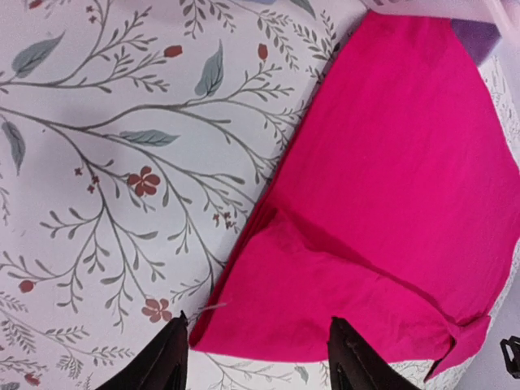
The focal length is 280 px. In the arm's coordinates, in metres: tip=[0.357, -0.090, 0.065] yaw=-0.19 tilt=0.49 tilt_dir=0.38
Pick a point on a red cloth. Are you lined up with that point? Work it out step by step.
Red cloth: at (383, 227)
Spot straight below the gripper: (211, 261)
Gap right in the picture: about 0.138 m
Gap up in the picture: about 0.000 m
Picture right, in the arm's axes = (cos(yaw), sin(yaw)) = (cos(-0.19), sin(-0.19)) = (0.982, -0.189)
Picture up, in the arm's axes = (-sin(yaw), cos(yaw)) = (0.189, 0.982)
Move = gap right * picture right + gap up * picture up = 0.138 * (0.982, -0.189) + 0.000 * (0.189, 0.982) = (0.136, -0.026) m
Goal = tip + move = (0.357, -0.090) + (0.136, -0.026) = (0.493, -0.116) m
Length of the move = sqrt(0.136^2 + (-0.026)^2) = 0.138 m
Lined up (within 0.02 m)? 0.138 >= 0.02, so no
